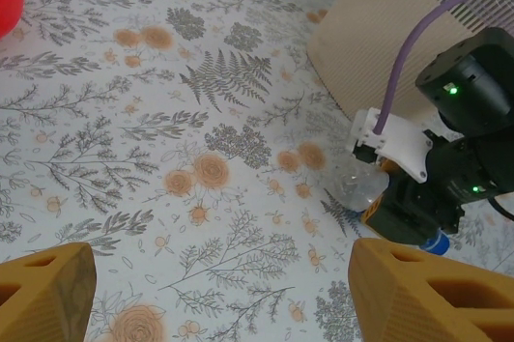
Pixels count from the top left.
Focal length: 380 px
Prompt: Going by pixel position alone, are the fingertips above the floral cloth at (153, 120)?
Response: No.

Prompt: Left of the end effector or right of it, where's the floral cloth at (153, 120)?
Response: Left.

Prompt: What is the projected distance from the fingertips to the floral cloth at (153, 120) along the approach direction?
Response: Around 31.1 centimetres.

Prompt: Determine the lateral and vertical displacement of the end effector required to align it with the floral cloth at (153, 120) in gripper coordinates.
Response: Left 7.3 centimetres, then down 11.2 centimetres.

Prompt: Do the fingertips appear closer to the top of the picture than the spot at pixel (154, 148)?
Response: No.

